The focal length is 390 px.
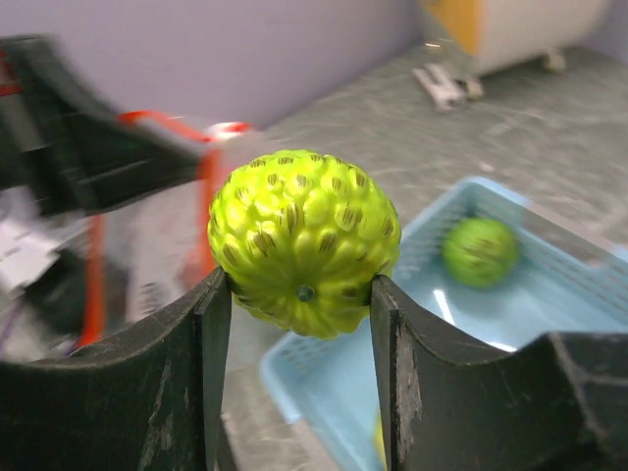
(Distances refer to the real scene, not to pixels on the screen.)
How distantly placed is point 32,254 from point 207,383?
0.391m

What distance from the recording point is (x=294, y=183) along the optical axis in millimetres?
128

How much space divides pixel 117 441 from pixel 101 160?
21.2 cm

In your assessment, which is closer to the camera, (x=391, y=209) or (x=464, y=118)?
(x=391, y=209)

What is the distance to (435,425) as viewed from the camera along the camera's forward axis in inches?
2.83

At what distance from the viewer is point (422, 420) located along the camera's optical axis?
0.080m

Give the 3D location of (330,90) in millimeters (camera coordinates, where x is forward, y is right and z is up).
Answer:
(737, 17, 272)

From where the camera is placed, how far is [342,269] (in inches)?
5.16

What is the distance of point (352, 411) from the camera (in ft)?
1.237

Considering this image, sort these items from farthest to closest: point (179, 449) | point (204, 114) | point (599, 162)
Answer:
point (204, 114) > point (599, 162) > point (179, 449)

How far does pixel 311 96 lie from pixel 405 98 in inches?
7.38

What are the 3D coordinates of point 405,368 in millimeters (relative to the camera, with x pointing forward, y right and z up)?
(95, 21, -33)

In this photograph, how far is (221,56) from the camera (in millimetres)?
613

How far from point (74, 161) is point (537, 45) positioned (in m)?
0.565

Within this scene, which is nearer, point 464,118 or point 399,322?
point 399,322

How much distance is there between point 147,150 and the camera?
249mm

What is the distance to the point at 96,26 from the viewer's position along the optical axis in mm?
517
